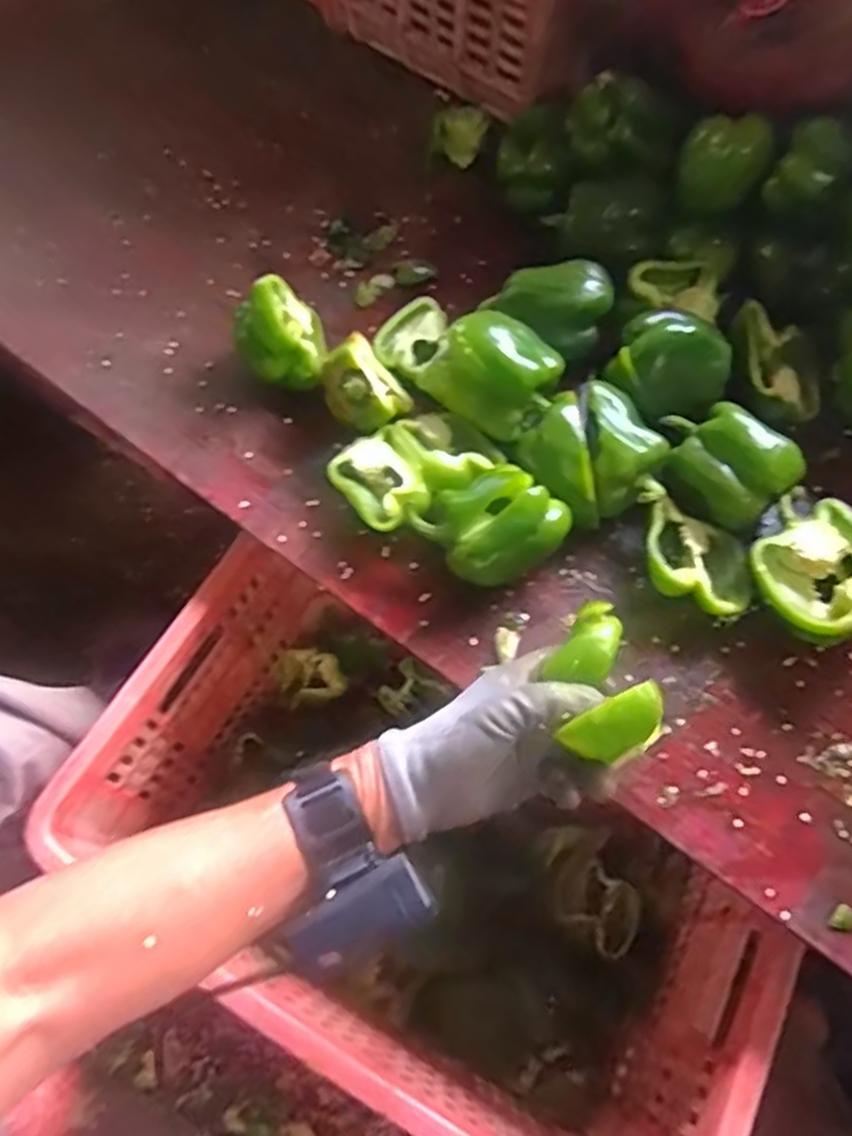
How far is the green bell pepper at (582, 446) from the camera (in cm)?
55.9
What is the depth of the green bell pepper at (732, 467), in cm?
57.1
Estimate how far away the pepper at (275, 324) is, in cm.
60.5
